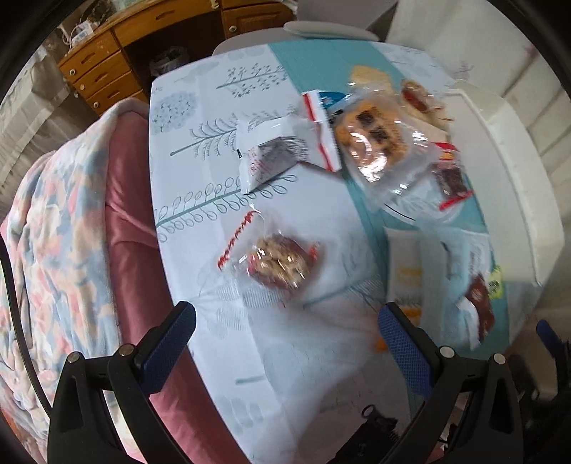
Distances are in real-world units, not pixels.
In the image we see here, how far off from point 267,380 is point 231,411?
0.06 metres

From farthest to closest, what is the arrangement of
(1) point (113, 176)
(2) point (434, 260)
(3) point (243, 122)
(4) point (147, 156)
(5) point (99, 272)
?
1. (4) point (147, 156)
2. (1) point (113, 176)
3. (5) point (99, 272)
4. (3) point (243, 122)
5. (2) point (434, 260)

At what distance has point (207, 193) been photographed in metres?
0.22

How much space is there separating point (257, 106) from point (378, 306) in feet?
0.90

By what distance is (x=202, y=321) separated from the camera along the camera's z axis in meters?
0.19

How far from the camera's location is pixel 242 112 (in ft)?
0.79

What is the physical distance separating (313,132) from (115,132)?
0.51 meters

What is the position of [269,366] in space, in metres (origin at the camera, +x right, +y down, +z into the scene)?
(-0.014, 0.119, 0.185)

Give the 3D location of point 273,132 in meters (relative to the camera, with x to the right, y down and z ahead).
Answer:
(-0.009, -0.093, 0.170)

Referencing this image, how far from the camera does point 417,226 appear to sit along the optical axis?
217 mm

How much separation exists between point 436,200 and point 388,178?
0.10 m

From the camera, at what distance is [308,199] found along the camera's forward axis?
218 mm

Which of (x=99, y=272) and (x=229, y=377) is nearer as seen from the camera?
(x=229, y=377)

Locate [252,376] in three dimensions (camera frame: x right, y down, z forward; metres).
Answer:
(-0.031, 0.130, 0.183)

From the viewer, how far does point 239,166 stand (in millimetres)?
219

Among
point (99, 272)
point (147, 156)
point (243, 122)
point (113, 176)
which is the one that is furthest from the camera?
point (147, 156)

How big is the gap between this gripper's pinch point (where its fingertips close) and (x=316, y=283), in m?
0.08

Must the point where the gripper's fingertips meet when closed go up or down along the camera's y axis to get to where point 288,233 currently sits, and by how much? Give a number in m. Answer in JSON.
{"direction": "up", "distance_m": 0.043}

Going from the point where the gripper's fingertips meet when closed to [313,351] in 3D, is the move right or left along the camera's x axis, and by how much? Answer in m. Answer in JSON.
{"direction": "right", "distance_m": 0.027}

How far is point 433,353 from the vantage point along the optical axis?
0.207 feet

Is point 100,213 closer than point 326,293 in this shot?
No

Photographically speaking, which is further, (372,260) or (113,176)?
(113,176)

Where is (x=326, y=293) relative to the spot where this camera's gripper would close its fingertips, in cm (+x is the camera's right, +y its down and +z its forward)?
(4.0, 1.4, 7.0)

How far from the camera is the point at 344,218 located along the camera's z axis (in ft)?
0.71

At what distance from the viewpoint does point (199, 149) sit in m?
0.23

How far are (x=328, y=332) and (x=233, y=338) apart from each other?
90mm

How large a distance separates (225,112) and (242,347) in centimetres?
27.3
